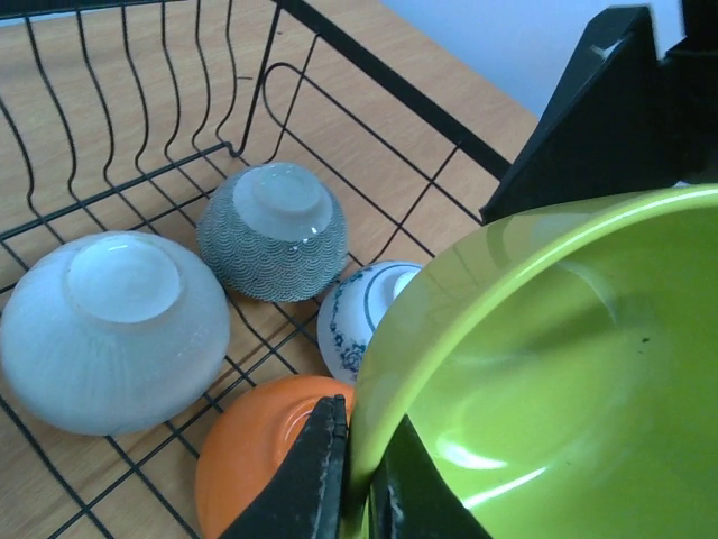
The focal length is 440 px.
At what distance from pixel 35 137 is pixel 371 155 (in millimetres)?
312

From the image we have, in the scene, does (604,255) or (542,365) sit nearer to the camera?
(604,255)

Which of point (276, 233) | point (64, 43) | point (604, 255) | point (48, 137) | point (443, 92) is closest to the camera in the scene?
point (604, 255)

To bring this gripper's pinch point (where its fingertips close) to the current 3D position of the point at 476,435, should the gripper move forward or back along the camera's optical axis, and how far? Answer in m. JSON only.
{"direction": "forward", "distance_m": 0.037}

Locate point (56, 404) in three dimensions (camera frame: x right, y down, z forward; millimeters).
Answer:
(-145, 67, 211)

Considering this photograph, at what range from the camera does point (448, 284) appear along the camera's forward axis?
0.256 ft

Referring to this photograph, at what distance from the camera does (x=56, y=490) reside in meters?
0.232

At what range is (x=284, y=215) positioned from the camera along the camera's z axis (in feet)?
0.962

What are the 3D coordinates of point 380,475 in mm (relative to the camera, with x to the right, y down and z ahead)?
(4, 30, 63)

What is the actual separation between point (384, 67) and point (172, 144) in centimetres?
21.3

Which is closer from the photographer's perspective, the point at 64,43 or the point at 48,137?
the point at 48,137

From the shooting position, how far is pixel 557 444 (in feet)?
0.450

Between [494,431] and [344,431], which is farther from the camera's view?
[494,431]

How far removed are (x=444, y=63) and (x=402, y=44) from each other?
0.075 m

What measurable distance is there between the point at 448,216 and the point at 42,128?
38.5cm

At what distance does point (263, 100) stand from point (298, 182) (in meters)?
0.211

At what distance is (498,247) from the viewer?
7.5 centimetres

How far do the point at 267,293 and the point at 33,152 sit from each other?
226 mm

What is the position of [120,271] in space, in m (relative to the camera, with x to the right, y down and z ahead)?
(-0.119, 0.002, 0.221)

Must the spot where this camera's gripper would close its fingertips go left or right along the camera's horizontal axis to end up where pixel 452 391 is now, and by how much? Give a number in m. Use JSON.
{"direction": "right", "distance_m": 0.028}

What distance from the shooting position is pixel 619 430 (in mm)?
134

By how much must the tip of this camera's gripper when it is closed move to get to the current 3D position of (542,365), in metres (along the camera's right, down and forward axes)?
(0.056, -0.004, 0.038)

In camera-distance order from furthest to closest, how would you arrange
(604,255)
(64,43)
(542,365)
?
(64,43) → (542,365) → (604,255)

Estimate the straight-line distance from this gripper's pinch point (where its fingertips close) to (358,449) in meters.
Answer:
0.027

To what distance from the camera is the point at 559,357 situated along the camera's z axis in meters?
0.133

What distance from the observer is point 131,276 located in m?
0.221

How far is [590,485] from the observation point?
5.27 inches
